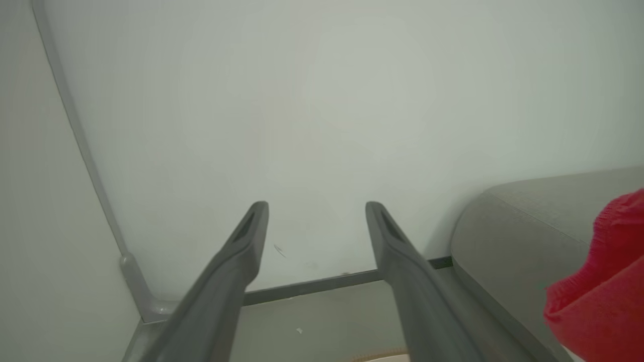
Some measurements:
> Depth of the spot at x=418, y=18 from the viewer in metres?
0.491
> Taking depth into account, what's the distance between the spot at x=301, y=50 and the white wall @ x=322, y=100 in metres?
0.104
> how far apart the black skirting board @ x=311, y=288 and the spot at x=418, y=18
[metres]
0.719
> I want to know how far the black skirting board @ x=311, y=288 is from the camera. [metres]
0.710
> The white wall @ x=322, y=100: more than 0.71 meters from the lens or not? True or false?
false
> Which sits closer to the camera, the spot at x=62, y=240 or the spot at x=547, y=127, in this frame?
spot at x=62, y=240
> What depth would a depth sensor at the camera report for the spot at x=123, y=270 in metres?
0.498
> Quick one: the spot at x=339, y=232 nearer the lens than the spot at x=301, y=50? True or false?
false
